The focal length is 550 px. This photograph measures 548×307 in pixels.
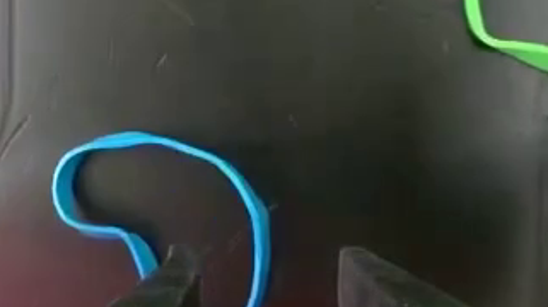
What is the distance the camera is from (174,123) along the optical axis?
5.79 inches

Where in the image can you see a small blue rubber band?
[120, 152]

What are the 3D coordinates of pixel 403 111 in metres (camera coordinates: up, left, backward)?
(0.010, -0.030, -0.134)

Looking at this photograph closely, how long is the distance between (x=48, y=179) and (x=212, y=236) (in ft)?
0.17

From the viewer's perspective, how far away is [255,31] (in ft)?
0.46

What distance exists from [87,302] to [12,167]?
4.7 cm

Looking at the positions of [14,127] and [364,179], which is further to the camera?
[14,127]

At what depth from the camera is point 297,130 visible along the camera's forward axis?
0.14 meters

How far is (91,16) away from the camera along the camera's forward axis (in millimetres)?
148

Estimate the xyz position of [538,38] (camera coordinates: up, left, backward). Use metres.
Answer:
(0.025, -0.057, -0.126)

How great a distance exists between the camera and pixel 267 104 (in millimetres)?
141

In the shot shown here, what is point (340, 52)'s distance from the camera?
0.14 meters

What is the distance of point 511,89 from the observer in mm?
129

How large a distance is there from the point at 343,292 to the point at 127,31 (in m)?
0.09

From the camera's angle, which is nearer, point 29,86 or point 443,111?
point 443,111

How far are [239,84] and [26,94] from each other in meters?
0.07

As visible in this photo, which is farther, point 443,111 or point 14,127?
point 14,127

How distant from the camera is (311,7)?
0.445ft
